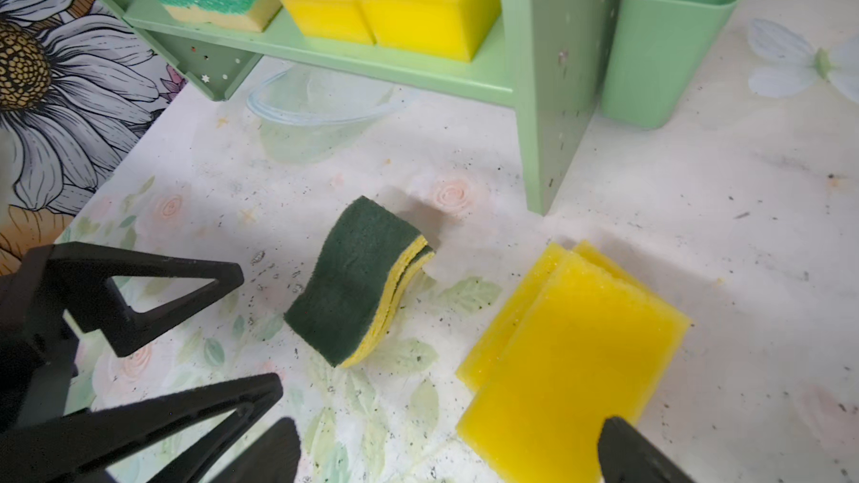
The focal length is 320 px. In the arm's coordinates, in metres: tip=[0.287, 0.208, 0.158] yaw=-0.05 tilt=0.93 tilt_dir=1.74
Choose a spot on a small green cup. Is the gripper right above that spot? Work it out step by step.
Small green cup: at (644, 71)
Spot straight below the gripper: (491, 423)
Gap right in the picture ≈ 0.122 m
Gap up in the picture ≈ 0.208 m
Picture right, in the arm's axes = (cos(yaw), sin(yaw)) = (cos(-0.05), sin(-0.05)) = (0.999, -0.050)
Picture up, in the arm's axes = (-sin(yaw), cos(yaw)) = (0.050, 0.999)
Move = gap right * picture right + gap up * picture up = 0.122 * (0.999, -0.050) + 0.208 * (0.050, 0.999) = (0.132, 0.202) m
Target = tip + move = (0.287, 0.208) + (0.132, 0.202) = (0.419, 0.410) m
Length of the move = sqrt(0.132^2 + 0.202^2) = 0.241 m
Lined up (within 0.02 m)? 0.241 >= 0.02, so no
